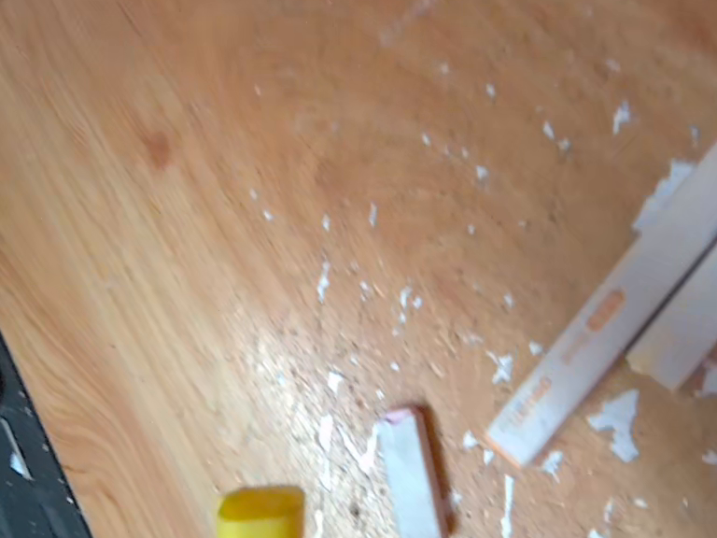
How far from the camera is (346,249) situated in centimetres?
21.3

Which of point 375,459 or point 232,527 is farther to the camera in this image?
point 375,459

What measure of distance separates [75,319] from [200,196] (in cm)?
7.9

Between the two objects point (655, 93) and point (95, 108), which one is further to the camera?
point (95, 108)

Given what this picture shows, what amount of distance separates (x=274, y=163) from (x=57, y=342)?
0.409 ft

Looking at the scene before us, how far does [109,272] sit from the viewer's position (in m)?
0.251

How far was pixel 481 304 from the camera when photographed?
0.195 metres

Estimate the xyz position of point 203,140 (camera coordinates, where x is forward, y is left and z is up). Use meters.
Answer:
(0.239, 0.061, 0.046)

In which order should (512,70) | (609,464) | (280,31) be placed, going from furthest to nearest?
1. (280,31)
2. (512,70)
3. (609,464)

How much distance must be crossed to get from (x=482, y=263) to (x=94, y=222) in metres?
0.162

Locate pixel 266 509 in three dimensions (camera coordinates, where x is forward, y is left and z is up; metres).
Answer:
(0.077, 0.012, -0.029)

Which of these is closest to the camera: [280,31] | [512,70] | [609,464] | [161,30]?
[609,464]

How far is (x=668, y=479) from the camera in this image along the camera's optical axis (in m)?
0.174

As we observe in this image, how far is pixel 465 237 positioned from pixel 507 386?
0.043 meters

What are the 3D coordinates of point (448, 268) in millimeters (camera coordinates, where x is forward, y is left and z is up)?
(200, -26, -1)

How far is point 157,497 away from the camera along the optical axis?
0.231 m

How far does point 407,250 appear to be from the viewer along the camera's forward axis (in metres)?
0.206

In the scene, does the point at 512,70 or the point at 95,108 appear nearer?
the point at 512,70

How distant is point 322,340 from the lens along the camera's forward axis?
0.213 meters

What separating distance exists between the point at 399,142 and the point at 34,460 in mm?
206

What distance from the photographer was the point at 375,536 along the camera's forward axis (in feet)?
0.652

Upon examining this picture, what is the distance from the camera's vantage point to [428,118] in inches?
8.18
